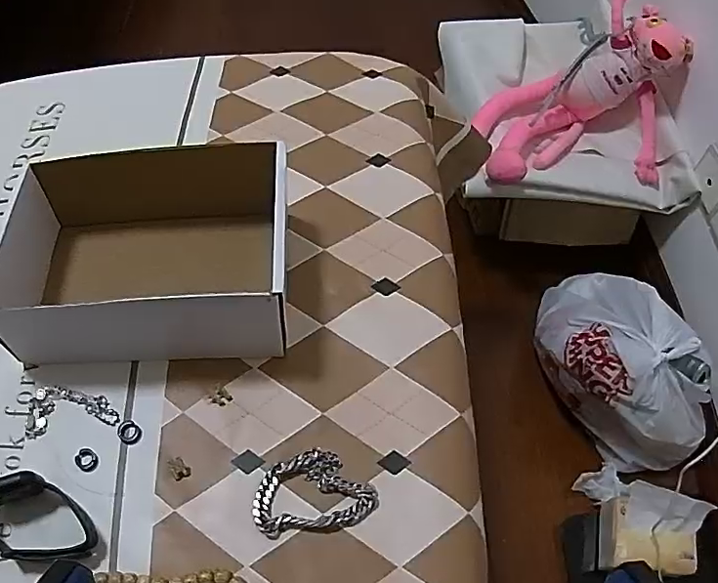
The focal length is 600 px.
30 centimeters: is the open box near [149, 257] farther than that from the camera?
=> yes
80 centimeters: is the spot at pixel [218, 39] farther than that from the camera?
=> yes
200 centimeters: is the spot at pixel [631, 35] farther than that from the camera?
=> no
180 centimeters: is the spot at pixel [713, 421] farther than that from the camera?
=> no
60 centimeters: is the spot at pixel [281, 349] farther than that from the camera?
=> no
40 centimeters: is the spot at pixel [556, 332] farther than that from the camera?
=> yes
